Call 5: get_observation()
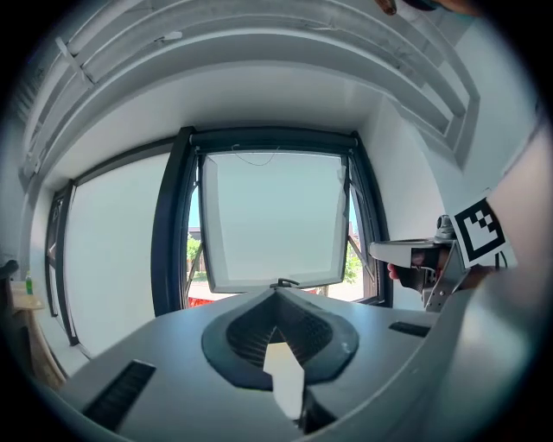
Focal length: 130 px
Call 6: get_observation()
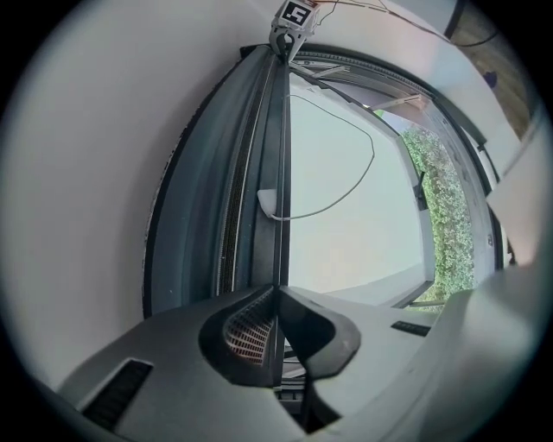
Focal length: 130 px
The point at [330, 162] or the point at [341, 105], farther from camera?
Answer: The point at [341, 105]
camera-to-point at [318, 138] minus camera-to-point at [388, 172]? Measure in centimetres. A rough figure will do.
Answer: -8 centimetres
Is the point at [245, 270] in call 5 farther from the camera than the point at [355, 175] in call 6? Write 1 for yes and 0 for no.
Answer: 1
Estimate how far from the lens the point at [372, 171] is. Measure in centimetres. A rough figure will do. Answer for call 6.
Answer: 36 centimetres
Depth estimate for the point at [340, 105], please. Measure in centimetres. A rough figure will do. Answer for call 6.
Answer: 42 centimetres
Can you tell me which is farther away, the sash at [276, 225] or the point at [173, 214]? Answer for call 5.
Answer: The sash at [276, 225]
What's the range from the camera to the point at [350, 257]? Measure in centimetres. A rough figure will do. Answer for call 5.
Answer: 73 centimetres
